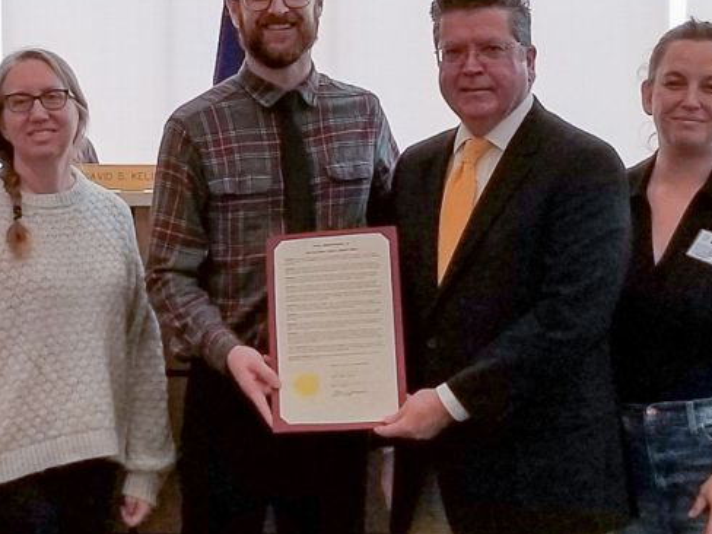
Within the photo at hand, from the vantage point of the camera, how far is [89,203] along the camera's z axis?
218cm

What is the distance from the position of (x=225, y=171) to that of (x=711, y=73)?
794 mm

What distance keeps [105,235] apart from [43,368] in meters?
0.25

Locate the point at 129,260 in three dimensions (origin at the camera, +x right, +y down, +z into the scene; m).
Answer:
(-0.40, -0.01, 2.21)

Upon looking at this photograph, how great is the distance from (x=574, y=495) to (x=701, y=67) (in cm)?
69

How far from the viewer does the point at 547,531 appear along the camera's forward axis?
6.60 ft

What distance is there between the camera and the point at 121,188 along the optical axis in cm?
317

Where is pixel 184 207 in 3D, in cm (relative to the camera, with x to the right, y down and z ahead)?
(-30, -10, 217)

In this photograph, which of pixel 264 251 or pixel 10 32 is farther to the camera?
pixel 10 32

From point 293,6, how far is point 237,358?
1.99 ft

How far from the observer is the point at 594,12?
5.02 m

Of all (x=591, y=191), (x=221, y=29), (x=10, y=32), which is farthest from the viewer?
(x=10, y=32)

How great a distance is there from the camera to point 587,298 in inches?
78.4

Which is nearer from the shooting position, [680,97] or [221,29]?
[680,97]

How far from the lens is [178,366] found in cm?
264

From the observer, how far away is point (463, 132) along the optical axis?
212 cm

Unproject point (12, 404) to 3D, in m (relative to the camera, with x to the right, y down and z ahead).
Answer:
(-0.57, 0.23, 2.08)

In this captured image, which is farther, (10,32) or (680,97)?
(10,32)

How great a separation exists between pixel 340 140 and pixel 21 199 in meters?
0.56

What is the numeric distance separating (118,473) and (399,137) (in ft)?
9.81

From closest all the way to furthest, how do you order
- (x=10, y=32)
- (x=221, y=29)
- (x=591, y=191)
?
(x=591, y=191), (x=221, y=29), (x=10, y=32)

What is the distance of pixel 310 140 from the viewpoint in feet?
7.23
